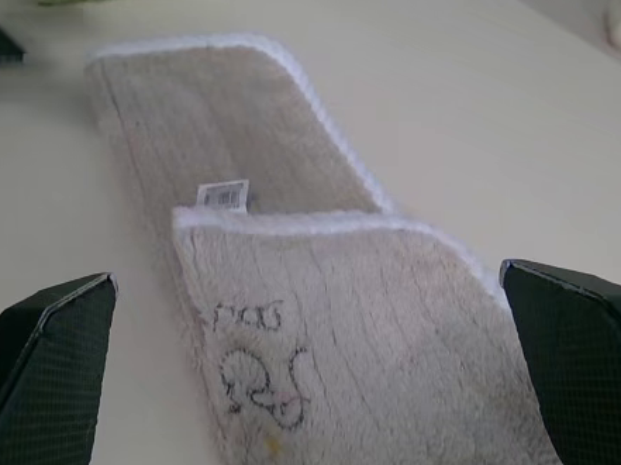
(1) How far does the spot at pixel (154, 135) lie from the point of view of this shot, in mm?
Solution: 280 mm
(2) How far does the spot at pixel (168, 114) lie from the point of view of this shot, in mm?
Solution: 295 mm
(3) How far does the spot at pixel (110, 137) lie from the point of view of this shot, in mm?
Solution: 274 mm
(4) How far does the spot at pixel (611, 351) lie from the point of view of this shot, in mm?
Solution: 73 mm
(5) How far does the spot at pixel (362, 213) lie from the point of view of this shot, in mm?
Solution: 266 mm
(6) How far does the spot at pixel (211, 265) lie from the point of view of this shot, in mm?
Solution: 226 mm
